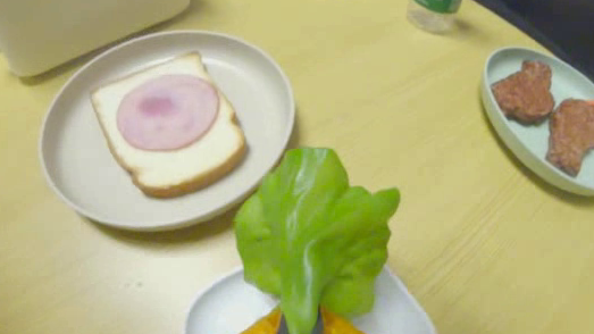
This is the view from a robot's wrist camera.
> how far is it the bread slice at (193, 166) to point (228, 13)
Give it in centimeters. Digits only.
26
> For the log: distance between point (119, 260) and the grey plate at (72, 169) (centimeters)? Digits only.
9
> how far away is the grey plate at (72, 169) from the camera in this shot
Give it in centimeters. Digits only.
25
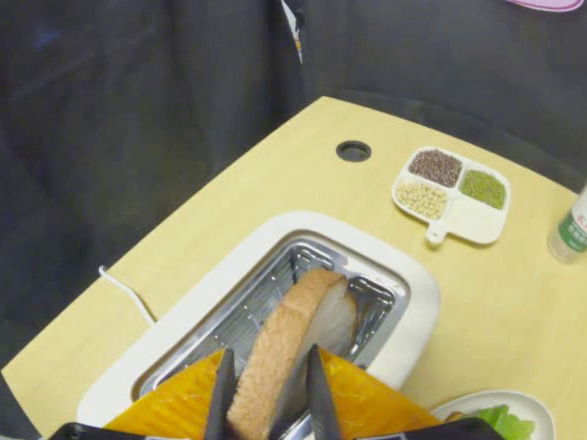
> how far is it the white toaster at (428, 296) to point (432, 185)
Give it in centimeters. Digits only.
29
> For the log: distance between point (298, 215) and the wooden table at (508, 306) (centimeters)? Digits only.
28
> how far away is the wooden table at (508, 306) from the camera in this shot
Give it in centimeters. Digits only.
29
